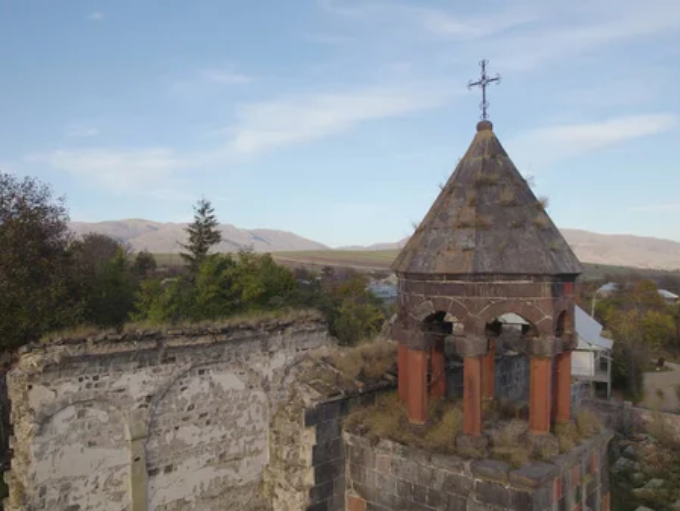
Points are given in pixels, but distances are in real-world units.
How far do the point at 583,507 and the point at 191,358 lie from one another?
6793mm

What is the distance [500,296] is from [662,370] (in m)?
29.9

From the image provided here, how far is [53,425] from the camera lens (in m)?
7.91

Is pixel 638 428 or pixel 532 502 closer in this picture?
pixel 532 502

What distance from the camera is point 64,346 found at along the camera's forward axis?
804 centimetres

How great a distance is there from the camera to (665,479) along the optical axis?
51.8 feet

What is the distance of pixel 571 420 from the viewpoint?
5.75 metres

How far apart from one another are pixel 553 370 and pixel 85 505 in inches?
300

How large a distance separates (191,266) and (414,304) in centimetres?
2959

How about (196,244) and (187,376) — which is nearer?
(187,376)

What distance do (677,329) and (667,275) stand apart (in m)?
50.0

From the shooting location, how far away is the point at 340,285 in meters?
41.3

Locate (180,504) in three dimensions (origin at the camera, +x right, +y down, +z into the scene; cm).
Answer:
(-301, 470, 934)

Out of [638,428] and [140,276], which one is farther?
[140,276]

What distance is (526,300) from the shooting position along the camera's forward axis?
521cm

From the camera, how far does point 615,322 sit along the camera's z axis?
34.6m

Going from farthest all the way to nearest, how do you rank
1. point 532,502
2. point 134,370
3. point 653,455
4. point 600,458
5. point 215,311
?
point 215,311 → point 653,455 → point 134,370 → point 600,458 → point 532,502

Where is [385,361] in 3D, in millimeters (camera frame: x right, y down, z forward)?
(604, 1444, 6957)

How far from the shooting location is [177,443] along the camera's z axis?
9.33 m

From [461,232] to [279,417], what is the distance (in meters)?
3.16

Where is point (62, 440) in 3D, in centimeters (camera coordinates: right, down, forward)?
(-457, 305, 798)

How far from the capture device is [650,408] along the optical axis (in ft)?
69.2

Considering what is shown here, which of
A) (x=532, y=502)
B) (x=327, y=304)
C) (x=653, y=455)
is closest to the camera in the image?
(x=532, y=502)
